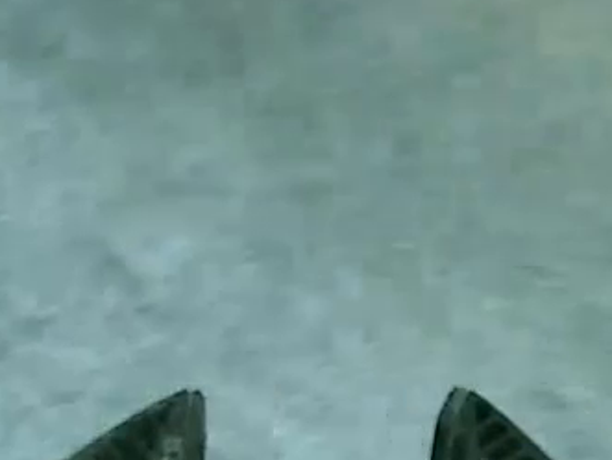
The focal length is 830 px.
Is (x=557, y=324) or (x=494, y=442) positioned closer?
(x=494, y=442)

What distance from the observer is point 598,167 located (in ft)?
0.73

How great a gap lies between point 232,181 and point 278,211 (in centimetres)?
1.4

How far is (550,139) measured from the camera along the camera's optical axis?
0.22 m

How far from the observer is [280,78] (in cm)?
21.5

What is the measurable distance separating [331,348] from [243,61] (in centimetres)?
7.8

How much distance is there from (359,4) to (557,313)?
9.6cm

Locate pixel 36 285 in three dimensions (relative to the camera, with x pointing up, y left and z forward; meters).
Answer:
(-0.014, 0.070, 0.212)

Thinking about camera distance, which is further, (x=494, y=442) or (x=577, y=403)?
(x=577, y=403)

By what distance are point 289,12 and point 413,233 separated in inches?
2.57

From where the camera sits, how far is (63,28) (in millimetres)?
210

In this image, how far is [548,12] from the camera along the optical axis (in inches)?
8.67

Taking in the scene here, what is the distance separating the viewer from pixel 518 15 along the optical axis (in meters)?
0.22

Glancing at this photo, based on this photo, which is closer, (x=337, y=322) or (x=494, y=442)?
(x=494, y=442)

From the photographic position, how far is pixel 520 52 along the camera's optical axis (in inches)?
8.67

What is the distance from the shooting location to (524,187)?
0.22 m

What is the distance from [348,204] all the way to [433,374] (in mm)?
51

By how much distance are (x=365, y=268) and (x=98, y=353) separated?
0.240ft

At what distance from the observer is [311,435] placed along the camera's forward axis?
220mm

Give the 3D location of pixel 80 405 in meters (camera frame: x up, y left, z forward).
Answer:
(-0.046, 0.059, 0.214)

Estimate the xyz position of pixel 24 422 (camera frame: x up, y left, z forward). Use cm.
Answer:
(-5.0, 7.3, 21.3)
